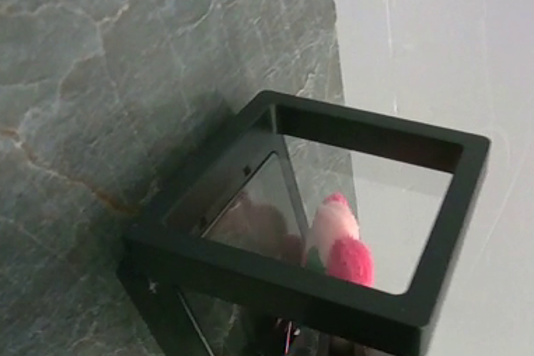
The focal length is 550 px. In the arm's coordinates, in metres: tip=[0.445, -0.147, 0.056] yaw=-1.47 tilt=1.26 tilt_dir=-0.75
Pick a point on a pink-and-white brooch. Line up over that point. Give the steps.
Pink-and-white brooch: at (348, 259)
Where the gripper would land: (234, 308)
Offset right in the picture ~ -0.016 m, ignoring height (the point only appears right of the landing spot because of the viewpoint)
Offset up in the picture ~ 0.021 m
Picture right, in the arm's axes = (cos(yaw), sin(yaw)) = (cos(-1.47), sin(-1.47)) = (0.101, -0.995)
Picture up, in the arm's axes = (-sin(yaw), cos(yaw)) = (0.995, 0.101)
Move = offset right * picture right + offset up * picture up = -0.016 * (0.101, -0.995) + 0.021 * (0.995, 0.101) = (0.019, 0.018) m
New position = tip + move = (0.445, -0.147) + (0.019, 0.018) = (0.464, -0.129) m
Length of the move = sqrt(0.019**2 + 0.018**2) = 0.026 m
Lined up before moving (within 0.02 m)? 0.026 >= 0.02, so no
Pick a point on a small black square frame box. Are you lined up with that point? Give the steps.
Small black square frame box: at (238, 281)
Where the gripper would land: (234, 308)
Offset right in the picture ~ -0.037 m
Offset up in the picture ~ 0.020 m
Picture right, in the arm's axes = (cos(yaw), sin(yaw)) = (cos(-1.47), sin(-1.47)) = (0.101, -0.995)
Picture up, in the arm's axes = (-sin(yaw), cos(yaw)) = (0.995, 0.101)
Move = offset right * picture right + offset up * picture up = -0.037 * (0.101, -0.995) + 0.020 * (0.995, 0.101) = (0.016, 0.039) m
New position = tip + move = (0.445, -0.147) + (0.016, 0.039) = (0.461, -0.108) m
Length of the move = sqrt(0.016**2 + 0.039**2) = 0.042 m
Lined up (within 0.02 m)? 0.042 >= 0.02, so no
